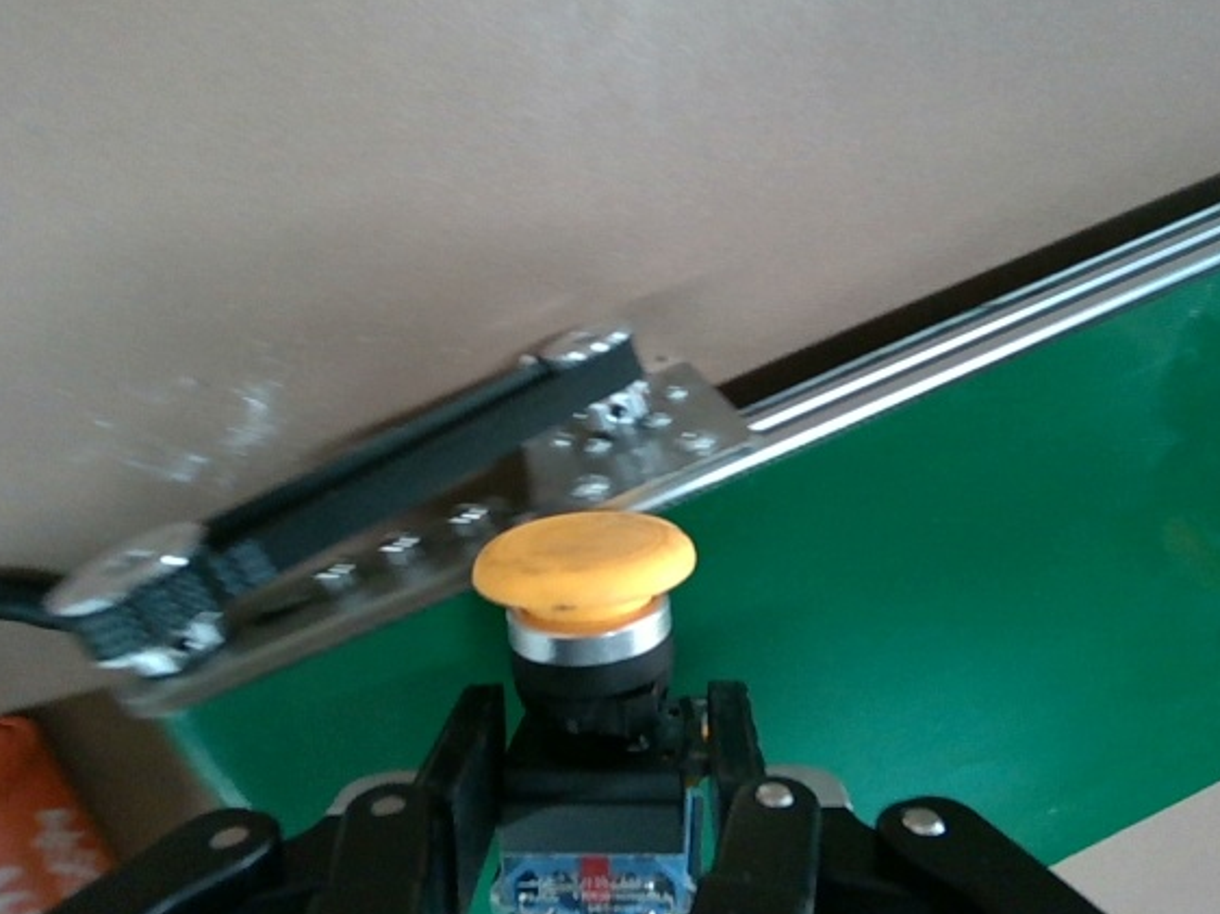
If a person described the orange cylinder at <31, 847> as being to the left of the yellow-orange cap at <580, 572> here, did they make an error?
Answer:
no
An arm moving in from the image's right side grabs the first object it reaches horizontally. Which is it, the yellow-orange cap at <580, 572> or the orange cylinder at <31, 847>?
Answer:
the yellow-orange cap
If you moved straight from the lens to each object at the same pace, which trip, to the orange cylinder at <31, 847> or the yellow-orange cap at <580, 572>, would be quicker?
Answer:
the yellow-orange cap
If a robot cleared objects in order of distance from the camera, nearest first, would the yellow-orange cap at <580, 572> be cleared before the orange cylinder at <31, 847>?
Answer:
yes
